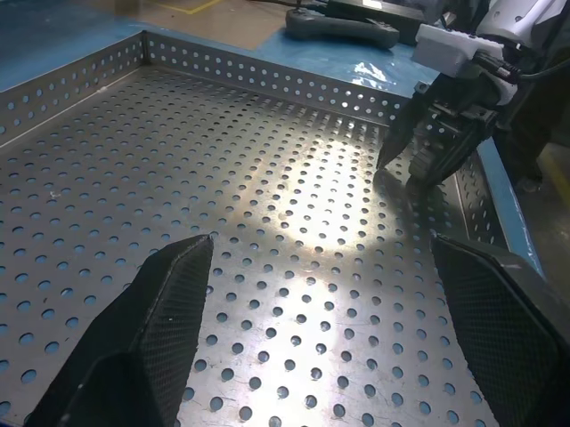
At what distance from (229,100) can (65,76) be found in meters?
0.17

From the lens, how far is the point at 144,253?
22.4 cm

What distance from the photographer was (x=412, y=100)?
32.4 cm

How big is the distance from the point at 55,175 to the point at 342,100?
30.6 cm

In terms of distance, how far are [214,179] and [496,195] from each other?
24.8 centimetres

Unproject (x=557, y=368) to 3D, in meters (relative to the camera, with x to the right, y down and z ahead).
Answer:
(0.046, 0.026, 0.057)

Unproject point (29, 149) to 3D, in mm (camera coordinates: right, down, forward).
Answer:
(-211, -55, 286)

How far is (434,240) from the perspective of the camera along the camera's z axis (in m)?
0.10

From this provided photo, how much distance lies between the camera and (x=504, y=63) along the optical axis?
253 mm

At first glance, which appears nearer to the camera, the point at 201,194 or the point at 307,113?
the point at 201,194

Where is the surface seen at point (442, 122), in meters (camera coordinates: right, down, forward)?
(0.140, -0.083, 0.307)

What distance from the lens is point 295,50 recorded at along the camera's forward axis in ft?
1.87

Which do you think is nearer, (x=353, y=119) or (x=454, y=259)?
(x=454, y=259)

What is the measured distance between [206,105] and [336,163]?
0.16m

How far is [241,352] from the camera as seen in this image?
7.19 inches

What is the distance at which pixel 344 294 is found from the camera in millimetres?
222

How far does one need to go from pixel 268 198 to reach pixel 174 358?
0.21m

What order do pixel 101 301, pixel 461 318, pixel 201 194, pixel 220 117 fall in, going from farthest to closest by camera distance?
pixel 220 117
pixel 201 194
pixel 101 301
pixel 461 318

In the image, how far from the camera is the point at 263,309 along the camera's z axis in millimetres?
205

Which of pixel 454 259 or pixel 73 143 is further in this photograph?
pixel 73 143

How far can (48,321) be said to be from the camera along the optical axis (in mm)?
181

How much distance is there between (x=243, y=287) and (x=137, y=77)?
0.33 metres

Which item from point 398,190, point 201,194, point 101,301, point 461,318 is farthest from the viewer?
point 398,190
